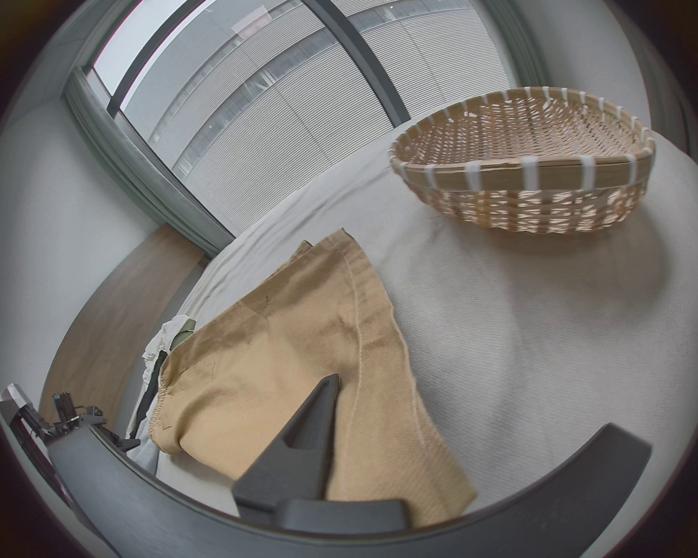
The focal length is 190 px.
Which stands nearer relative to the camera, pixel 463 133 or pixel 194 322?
pixel 463 133

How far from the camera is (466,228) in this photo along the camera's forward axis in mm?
155

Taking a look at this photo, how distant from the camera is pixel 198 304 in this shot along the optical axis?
0.619 m

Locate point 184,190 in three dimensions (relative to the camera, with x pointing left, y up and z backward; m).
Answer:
(1.157, 0.626, -0.992)

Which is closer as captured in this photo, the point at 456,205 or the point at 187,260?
the point at 456,205

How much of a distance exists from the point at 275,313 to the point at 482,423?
0.656 ft

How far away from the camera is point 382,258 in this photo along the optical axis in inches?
7.92

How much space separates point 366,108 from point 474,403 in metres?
1.320

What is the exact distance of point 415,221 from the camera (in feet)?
0.684

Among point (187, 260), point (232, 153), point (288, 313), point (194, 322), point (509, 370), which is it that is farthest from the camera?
point (187, 260)

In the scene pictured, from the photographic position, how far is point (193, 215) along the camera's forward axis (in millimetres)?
1015

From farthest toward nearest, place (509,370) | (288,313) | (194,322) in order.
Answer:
(194,322) → (288,313) → (509,370)

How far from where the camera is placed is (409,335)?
12.7cm

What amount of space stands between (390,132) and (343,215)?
80.2 cm

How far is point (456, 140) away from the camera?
0.714 feet

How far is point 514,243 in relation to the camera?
0.383 ft

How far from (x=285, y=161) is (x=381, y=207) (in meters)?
1.076

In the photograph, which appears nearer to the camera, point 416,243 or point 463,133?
point 416,243

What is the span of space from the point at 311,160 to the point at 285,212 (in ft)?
1.963

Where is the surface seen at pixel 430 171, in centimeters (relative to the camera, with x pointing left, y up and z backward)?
(-5.4, 7.0, -10.6)

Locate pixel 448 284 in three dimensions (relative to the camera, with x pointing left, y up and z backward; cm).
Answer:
(-7.8, -0.4, -13.4)

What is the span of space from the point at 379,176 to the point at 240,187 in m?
1.140

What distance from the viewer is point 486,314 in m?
0.103
